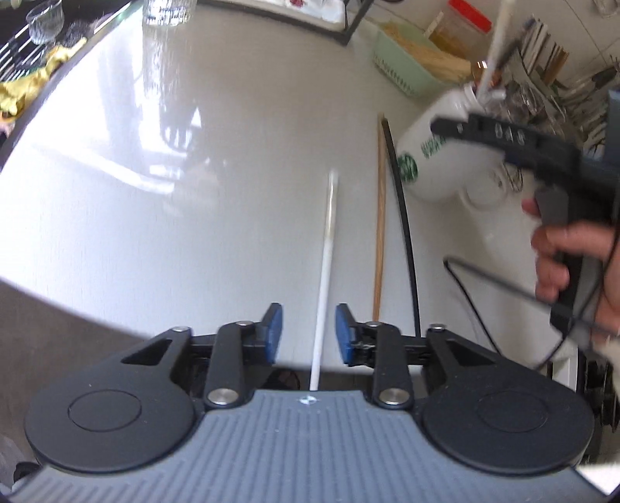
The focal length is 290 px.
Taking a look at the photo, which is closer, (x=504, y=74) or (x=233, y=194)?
(x=233, y=194)

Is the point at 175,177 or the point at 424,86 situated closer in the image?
the point at 175,177

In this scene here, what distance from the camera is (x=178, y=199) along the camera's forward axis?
203mm

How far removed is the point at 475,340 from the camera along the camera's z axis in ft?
0.873

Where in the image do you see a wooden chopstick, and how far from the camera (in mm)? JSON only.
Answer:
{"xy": [381, 217], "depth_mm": 268}

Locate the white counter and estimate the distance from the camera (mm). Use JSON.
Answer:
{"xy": [194, 232], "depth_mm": 200}

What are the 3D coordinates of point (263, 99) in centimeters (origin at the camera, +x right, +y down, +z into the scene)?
(-4.7, -14.7, 26.8)

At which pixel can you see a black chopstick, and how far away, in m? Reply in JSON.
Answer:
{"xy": [405, 217], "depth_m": 0.277}

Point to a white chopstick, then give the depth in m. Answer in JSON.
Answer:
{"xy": [328, 248], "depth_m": 0.234}

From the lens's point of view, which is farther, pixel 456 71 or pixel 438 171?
pixel 456 71

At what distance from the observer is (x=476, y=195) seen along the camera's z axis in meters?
0.353

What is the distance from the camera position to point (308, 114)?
0.928ft

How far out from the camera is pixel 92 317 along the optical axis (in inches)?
5.92

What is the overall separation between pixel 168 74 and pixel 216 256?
0.671ft

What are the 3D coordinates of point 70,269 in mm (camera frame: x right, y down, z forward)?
(-169, 18, 153)

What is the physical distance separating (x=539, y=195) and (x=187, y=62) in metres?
0.363

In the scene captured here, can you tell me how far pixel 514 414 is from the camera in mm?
44

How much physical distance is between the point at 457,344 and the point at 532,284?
0.400 meters

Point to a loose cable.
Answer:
(470, 301)

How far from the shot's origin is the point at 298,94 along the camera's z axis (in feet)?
0.947

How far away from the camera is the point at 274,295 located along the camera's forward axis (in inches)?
8.14

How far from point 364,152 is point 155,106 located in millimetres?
215
